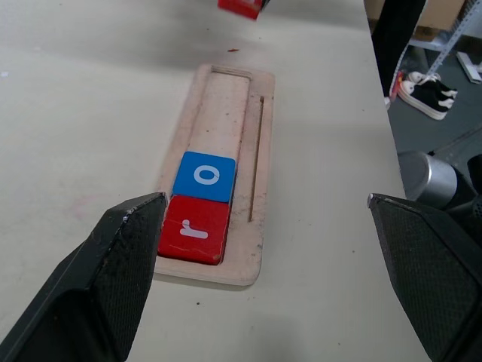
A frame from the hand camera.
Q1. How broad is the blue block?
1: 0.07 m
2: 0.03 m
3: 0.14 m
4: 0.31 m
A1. 2

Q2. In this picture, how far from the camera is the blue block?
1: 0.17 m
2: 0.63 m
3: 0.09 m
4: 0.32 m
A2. 1

